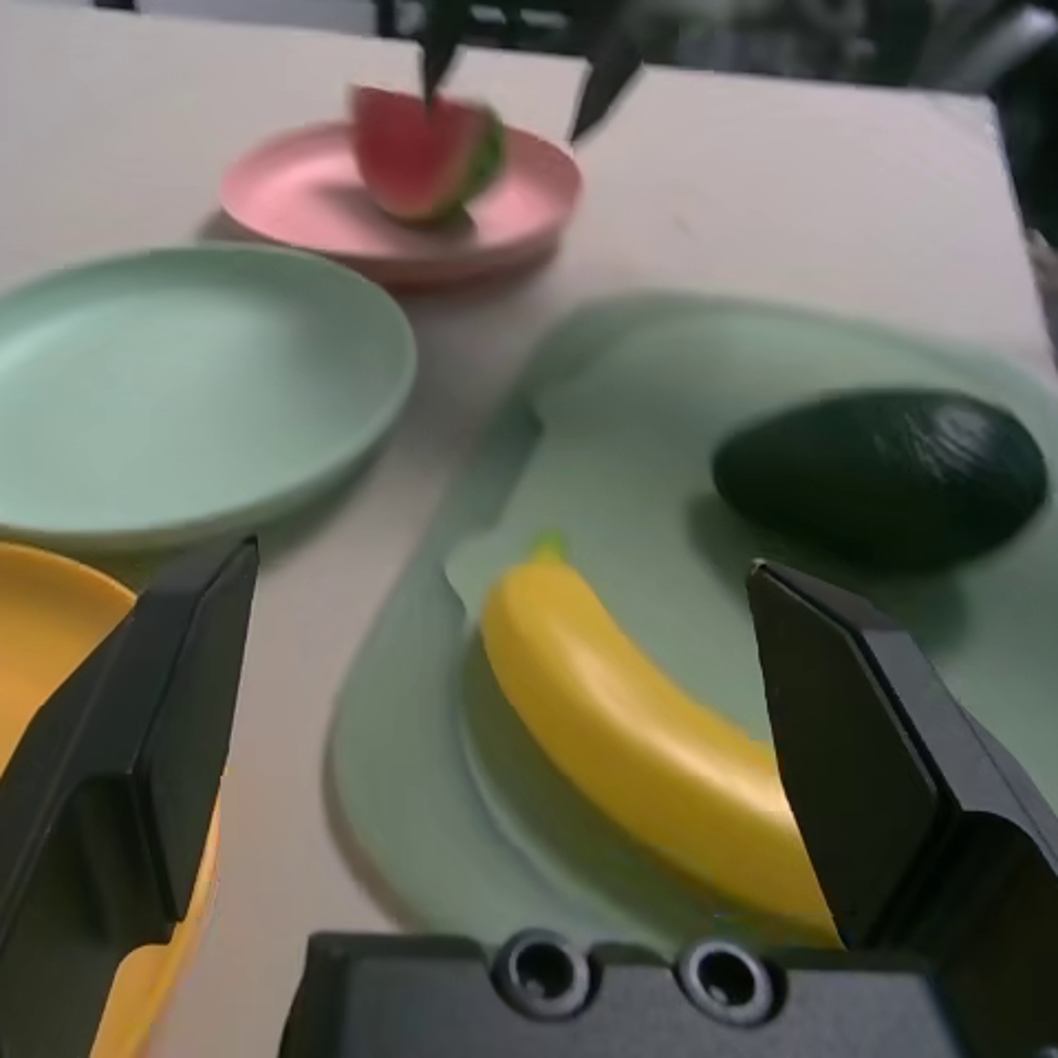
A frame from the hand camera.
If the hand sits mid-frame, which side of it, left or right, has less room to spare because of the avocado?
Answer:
right
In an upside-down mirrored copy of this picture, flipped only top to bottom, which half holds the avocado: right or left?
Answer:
right
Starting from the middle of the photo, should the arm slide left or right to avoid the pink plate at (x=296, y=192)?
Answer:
right
